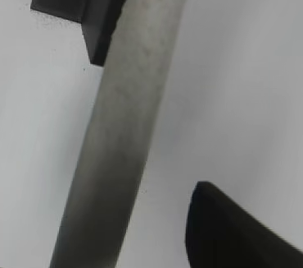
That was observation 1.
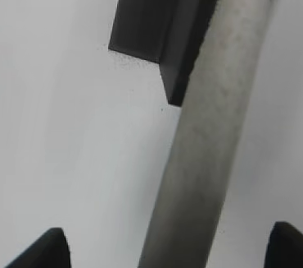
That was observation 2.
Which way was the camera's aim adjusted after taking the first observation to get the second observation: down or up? Up.
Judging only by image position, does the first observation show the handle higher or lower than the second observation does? Higher.
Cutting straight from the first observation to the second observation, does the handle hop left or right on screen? Right.
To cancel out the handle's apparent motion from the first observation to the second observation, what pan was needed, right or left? Right.
